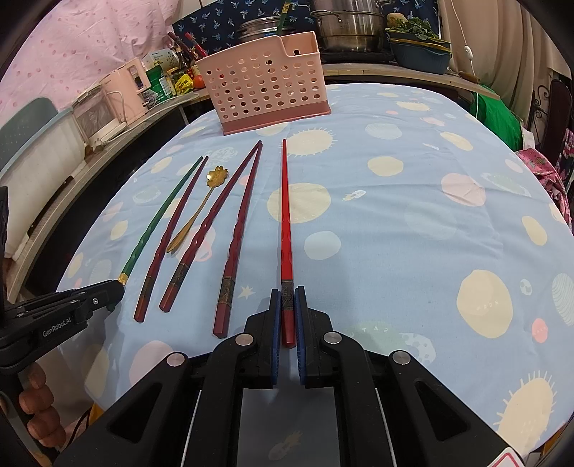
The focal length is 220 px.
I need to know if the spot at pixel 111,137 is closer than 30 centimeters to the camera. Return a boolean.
False
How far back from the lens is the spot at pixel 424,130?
Roughly 22.3 centimeters from the viewpoint.
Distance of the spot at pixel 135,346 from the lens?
It's 12.3 centimeters away.
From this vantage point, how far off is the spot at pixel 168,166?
Around 31.2 centimeters.
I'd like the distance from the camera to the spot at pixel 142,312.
That's 14.0 centimeters.
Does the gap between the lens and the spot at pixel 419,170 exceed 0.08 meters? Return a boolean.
True
